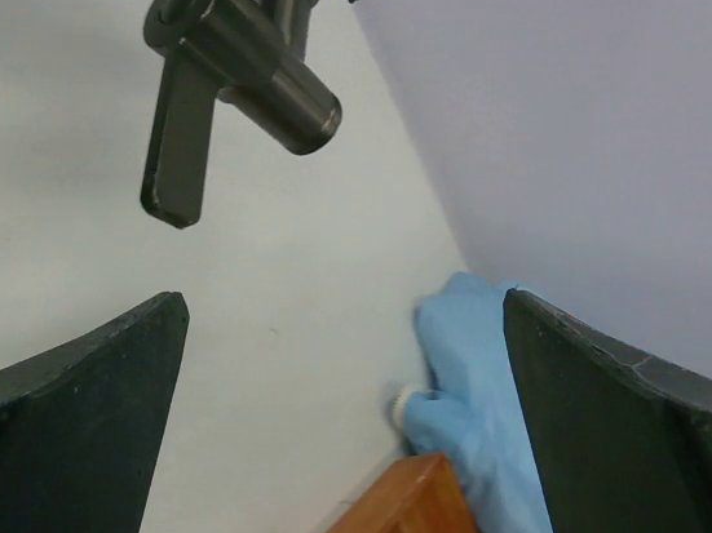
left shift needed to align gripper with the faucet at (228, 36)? yes
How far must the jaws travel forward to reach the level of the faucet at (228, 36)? About 5.6 cm, forward only.
